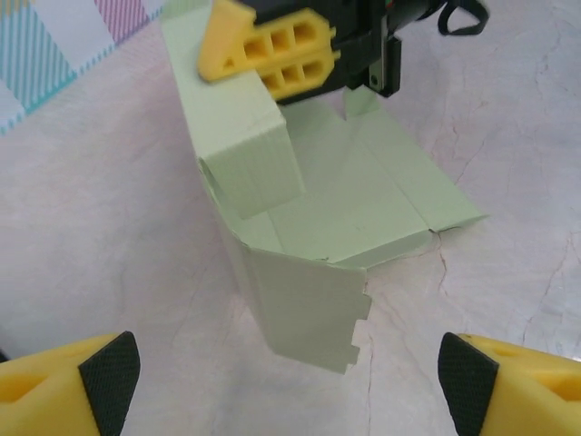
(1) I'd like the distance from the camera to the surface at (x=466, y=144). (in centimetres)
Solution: 30.1
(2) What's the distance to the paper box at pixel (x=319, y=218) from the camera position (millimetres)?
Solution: 269
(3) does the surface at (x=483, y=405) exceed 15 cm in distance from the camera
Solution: Nope
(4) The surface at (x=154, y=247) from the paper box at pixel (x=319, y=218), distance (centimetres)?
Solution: 12.7
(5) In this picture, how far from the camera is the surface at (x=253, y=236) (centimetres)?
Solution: 26.1
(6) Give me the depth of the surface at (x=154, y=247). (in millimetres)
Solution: 271
